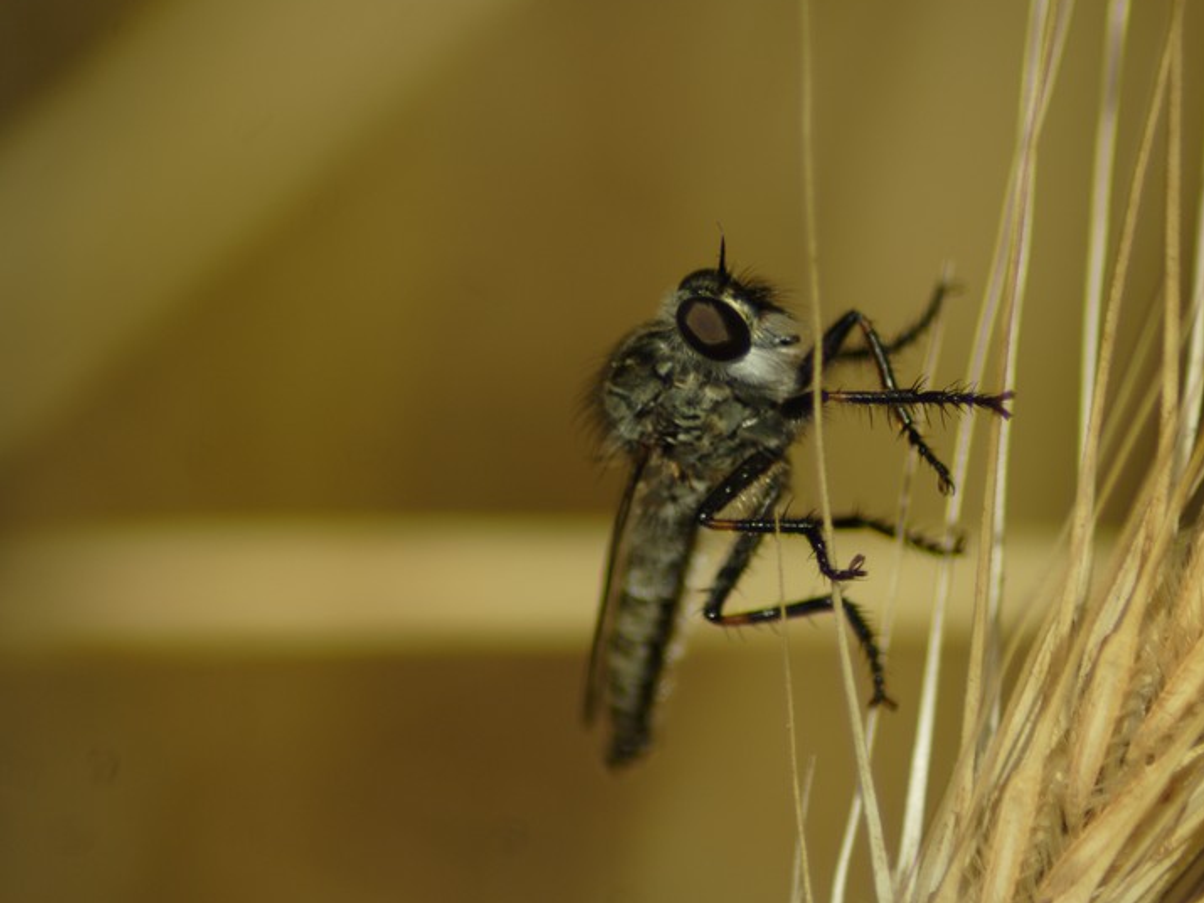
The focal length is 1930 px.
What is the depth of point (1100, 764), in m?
0.039
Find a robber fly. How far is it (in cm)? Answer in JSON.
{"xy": [726, 470], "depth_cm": 5.5}
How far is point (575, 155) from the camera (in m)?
0.074
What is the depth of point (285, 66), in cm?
7.0
